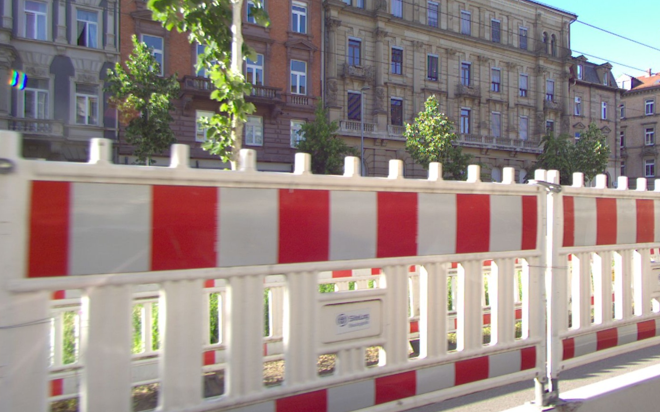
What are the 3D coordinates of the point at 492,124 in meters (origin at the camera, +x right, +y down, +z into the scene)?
(13.96, -6.71, 38.33)

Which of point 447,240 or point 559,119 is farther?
point 559,119

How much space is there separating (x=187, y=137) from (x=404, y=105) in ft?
51.7

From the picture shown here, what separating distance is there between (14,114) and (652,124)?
62950mm

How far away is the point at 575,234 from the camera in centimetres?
226

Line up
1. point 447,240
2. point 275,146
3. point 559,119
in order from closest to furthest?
point 447,240 → point 275,146 → point 559,119

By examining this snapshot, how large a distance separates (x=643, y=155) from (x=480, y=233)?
6582 cm

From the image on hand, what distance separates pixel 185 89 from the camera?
86.7 ft

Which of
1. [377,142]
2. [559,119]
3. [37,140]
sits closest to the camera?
[37,140]

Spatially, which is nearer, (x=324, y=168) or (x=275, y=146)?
(x=324, y=168)

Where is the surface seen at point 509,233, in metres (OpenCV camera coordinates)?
(0.82, 0.12, 2.05)

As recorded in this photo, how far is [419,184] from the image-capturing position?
34569 millimetres

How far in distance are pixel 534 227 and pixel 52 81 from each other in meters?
28.0

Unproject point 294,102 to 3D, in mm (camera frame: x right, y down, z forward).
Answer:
(-2254, -6480, 30328)

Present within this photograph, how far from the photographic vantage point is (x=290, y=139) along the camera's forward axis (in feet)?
101

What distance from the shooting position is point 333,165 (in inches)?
1047

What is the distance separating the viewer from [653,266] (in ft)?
20.9

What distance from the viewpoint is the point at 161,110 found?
12.6m

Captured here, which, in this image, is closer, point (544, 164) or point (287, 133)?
point (287, 133)

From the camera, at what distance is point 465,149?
36472mm

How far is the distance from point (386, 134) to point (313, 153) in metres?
8.16

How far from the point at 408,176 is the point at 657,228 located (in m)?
31.9

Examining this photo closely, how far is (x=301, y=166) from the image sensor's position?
2734cm
